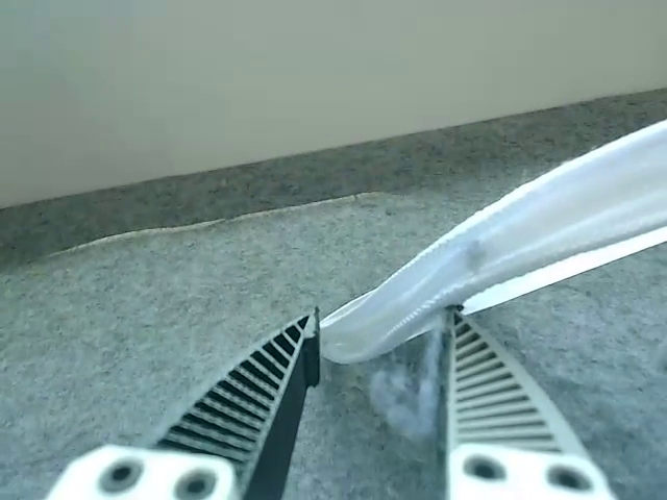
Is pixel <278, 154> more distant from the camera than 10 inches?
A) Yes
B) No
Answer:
A
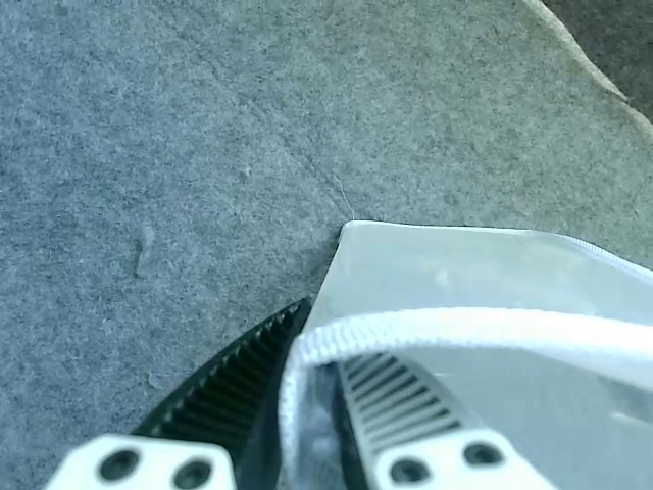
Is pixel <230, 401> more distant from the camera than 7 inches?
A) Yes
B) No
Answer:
B
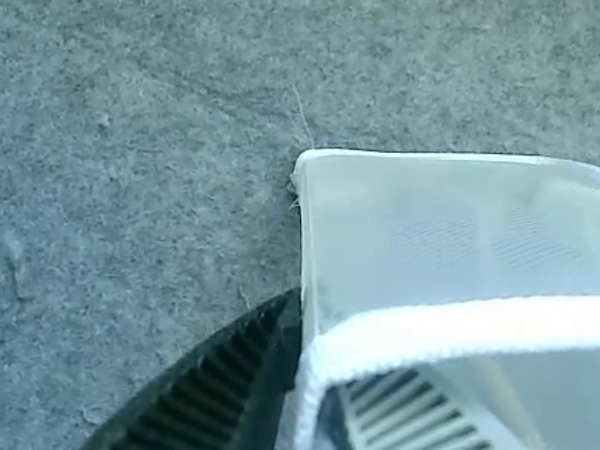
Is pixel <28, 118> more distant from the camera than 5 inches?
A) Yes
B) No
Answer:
A
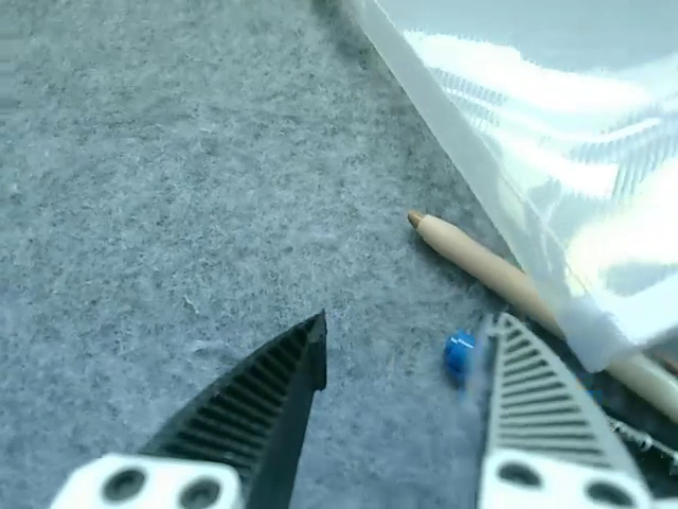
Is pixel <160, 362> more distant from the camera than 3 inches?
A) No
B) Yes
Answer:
B
